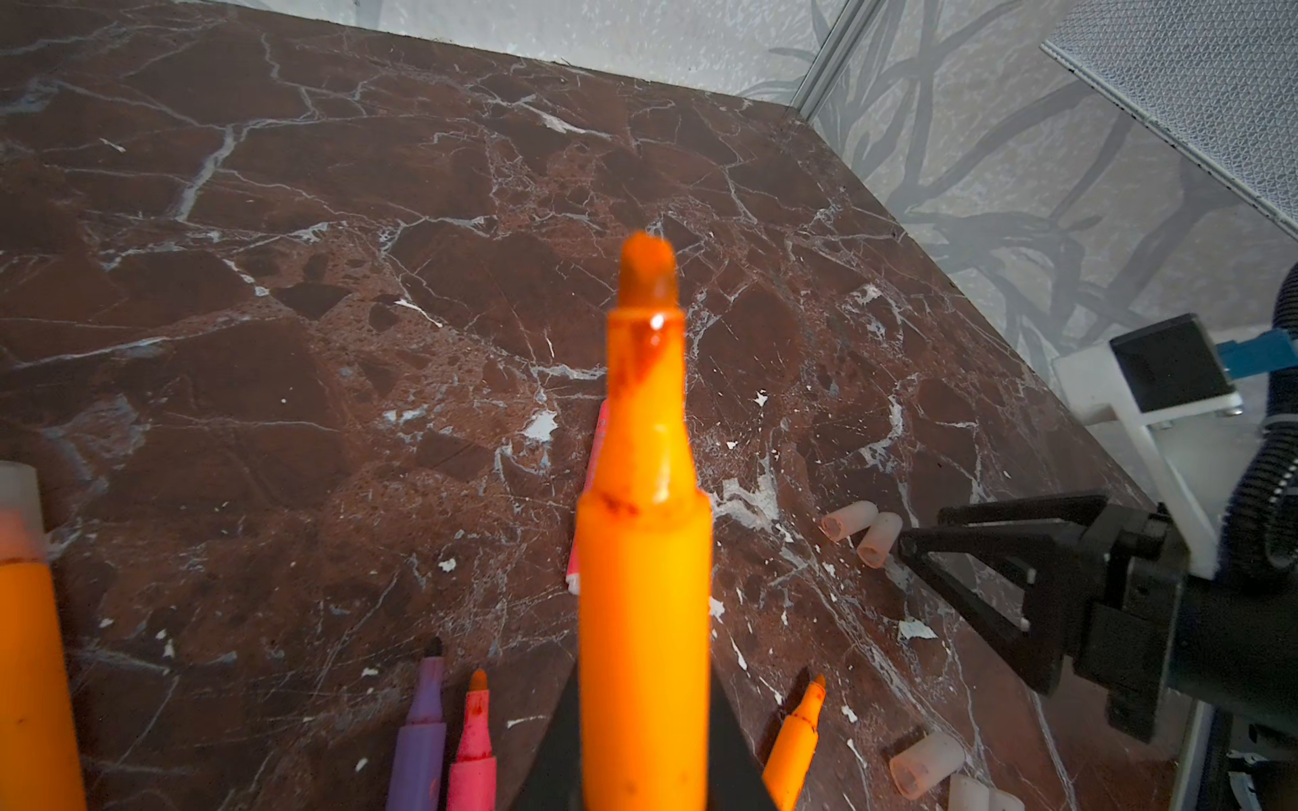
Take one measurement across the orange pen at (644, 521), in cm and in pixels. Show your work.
True size: about 1.6 cm
Edges: (576, 521), (712, 521)
Size in the image = 712 - 576 = 136 px
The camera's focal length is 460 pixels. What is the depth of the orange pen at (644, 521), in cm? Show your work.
Distance = focal length * true size / size in the image = 460 * 1.6 / 136 = 5.4 cm
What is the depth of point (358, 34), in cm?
36.3
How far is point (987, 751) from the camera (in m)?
0.243
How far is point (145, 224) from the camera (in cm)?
22.0
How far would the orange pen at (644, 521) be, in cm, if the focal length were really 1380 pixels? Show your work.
Distance = focal length * true size / size in the image = 1380 * 1.6 / 136 = 16.2 cm
